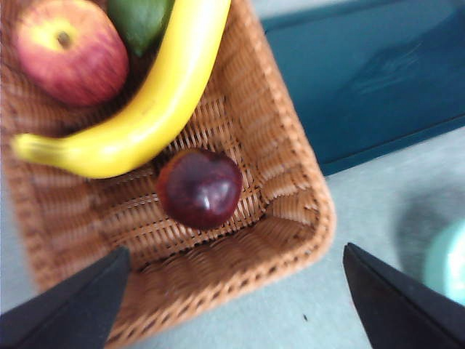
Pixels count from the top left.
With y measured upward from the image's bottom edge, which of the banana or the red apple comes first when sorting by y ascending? The banana
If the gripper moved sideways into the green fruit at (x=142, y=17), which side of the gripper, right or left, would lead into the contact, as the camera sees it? Left
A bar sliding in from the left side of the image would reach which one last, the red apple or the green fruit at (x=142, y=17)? The green fruit
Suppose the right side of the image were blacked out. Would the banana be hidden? No
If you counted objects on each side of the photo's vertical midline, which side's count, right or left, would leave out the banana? Right
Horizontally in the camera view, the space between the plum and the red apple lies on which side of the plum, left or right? Left
